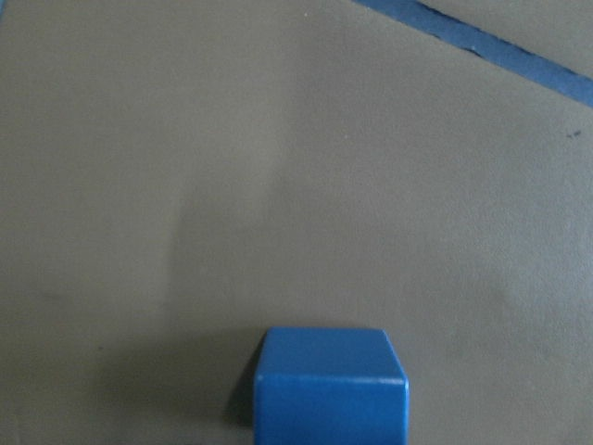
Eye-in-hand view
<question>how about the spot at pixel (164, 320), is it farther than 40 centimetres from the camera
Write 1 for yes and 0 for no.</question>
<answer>0</answer>
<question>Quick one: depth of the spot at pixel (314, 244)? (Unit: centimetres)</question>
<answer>19.4</answer>
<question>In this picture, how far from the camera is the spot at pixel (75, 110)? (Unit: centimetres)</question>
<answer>19.5</answer>
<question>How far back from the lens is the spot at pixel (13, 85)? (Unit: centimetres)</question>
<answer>19.5</answer>
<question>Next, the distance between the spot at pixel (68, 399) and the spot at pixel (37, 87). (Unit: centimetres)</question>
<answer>14.7</answer>
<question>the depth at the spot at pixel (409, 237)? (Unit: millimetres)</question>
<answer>191</answer>
